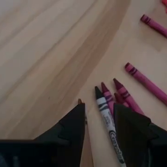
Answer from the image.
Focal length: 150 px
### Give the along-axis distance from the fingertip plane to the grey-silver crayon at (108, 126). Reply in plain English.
The axial distance from the jaws to the grey-silver crayon at (108, 126) is 1 inch.

